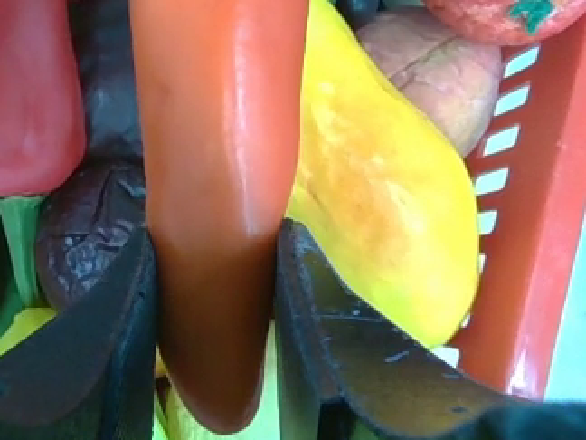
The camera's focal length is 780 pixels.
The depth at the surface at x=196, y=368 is 5.6 inches.
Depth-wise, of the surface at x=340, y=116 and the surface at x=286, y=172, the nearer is the surface at x=286, y=172.
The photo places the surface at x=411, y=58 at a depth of 10.4 inches.
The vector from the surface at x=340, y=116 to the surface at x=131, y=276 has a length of 4.5 inches.
